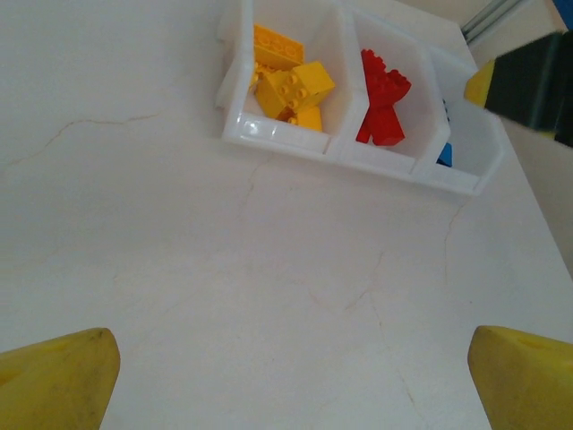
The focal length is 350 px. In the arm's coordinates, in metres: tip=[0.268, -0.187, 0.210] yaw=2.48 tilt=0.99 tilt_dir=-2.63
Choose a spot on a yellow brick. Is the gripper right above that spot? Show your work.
Yellow brick: at (277, 51)
Spot straight below the gripper: (155, 367)
Offset right in the picture ≈ 0.073 m
Offset up in the picture ≈ 0.307 m
Picture right, in the arm's axes = (cos(yaw), sin(yaw)) = (cos(2.48), sin(2.48)) = (-0.789, 0.614)
Picture up, in the arm's axes = (-sin(yaw), cos(yaw)) = (-0.614, -0.789)
Move = offset right * picture right + offset up * picture up = 0.073 * (-0.789, 0.614) + 0.307 * (-0.614, -0.789) = (-0.246, -0.197) m
Goal = tip + move = (0.268, -0.187) + (-0.246, -0.197) = (0.022, -0.384) m
Length of the move = sqrt((-0.246)^2 + (-0.197)^2) = 0.315 m
Lined up (within 0.02 m)? 0.315 >= 0.02, so no
